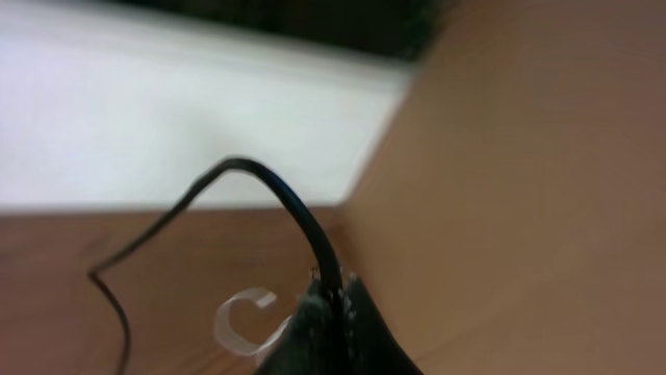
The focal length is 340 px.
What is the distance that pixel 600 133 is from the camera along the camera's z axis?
38.0cm

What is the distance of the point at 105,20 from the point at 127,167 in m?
0.266

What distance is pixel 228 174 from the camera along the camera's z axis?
0.704 meters

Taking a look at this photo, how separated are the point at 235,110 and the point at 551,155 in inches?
19.09

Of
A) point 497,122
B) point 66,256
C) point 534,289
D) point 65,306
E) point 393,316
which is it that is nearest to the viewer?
point 534,289

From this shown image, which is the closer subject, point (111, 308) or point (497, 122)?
point (497, 122)

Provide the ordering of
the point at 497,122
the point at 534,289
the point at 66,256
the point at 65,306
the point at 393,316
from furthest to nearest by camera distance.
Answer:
the point at 393,316, the point at 66,256, the point at 65,306, the point at 497,122, the point at 534,289

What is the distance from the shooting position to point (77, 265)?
0.579m

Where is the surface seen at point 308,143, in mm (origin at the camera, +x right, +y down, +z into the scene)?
(-44, -88, 705)

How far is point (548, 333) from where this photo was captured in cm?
43.3

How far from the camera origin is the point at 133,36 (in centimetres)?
45.1

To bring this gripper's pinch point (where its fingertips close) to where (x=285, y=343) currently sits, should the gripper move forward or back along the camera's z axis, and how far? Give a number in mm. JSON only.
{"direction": "back", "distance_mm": 33}

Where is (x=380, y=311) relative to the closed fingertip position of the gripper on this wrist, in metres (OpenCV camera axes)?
(0.111, 0.241, 0.640)

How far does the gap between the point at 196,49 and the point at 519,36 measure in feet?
1.506

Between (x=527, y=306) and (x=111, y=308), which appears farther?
(x=111, y=308)

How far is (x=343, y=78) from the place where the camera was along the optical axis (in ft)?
1.992

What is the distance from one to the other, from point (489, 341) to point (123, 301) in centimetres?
59.8

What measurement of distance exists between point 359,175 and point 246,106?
35.1 cm

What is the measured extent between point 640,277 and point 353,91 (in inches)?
19.05

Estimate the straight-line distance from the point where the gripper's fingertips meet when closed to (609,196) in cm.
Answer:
42.0

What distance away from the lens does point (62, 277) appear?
0.559m

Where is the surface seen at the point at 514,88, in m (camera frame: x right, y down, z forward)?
(0.261, -0.137, 0.473)

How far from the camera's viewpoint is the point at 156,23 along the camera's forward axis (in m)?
0.462

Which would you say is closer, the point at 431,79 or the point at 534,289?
the point at 534,289

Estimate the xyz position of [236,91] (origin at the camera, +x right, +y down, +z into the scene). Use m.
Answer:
(-0.154, -0.157, 0.560)

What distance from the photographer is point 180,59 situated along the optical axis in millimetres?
493

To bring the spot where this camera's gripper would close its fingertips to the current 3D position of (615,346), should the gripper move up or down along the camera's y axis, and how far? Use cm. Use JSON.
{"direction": "down", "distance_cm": 14.2}
